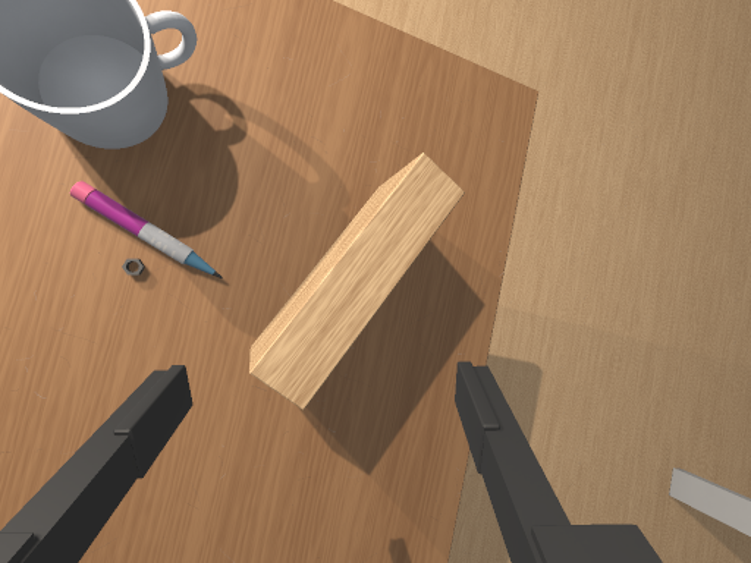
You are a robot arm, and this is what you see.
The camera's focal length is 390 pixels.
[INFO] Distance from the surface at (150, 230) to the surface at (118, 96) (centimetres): 9.9 cm
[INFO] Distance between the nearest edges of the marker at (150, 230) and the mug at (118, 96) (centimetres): 2.9 cm
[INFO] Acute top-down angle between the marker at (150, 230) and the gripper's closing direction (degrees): 34°
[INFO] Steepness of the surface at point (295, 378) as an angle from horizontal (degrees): 0°
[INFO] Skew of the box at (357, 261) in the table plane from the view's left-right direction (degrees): 52°
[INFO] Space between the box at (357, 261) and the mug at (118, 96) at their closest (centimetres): 16.3 cm
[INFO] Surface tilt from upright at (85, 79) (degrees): 90°
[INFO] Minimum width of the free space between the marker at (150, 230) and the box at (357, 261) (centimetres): 5.4 cm
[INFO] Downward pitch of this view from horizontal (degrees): 73°
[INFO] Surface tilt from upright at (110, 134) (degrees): 4°
